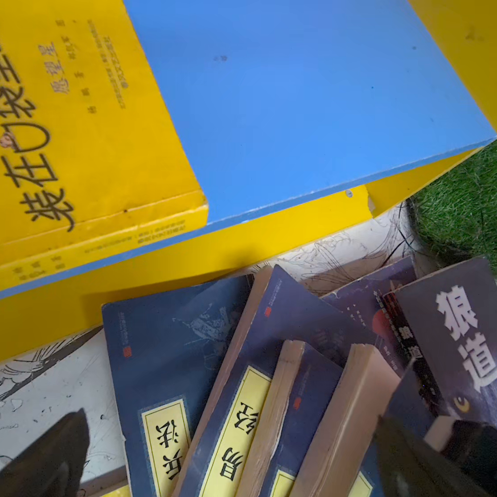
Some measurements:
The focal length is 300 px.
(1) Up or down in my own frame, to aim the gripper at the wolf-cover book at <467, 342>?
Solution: down
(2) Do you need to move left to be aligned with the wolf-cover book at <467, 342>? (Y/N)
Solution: N
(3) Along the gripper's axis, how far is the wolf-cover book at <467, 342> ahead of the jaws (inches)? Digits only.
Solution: 6.9
